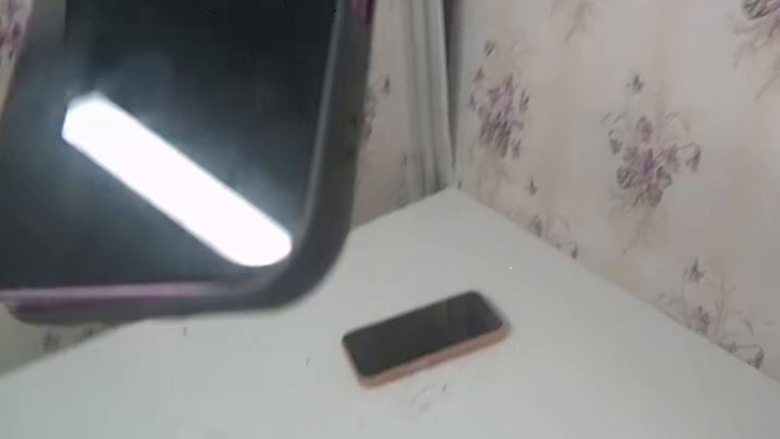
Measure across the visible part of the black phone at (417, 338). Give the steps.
Physical size ≈ 14.7 cm
Edges: (350, 363), (495, 310)
Size in the image = √((495 - 350)² + (363 - 310)²) = 154 px
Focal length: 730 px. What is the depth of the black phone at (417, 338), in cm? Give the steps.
Depth = focal length × physical size / size in the image = 730 × 14.7 / 154 = 69.7 cm
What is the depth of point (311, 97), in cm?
10.8
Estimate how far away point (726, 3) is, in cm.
64.4
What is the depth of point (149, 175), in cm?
11.5
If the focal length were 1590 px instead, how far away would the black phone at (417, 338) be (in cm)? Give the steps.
Depth = focal length × physical size / size in the image = 1590 × 14.7 / 154 = 151.8 cm
